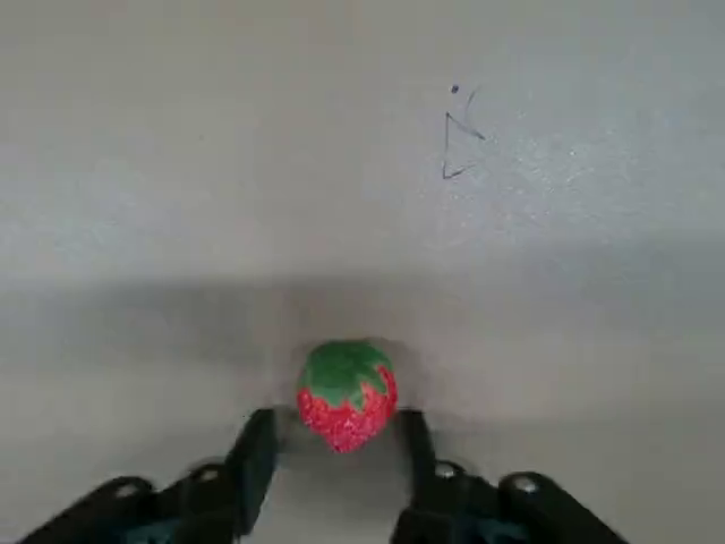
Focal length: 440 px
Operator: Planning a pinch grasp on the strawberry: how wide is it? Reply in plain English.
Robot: In reality, the strawberry is 34 mm wide.
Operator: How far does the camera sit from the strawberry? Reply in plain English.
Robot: The range from the camera to the strawberry is 132 mm.
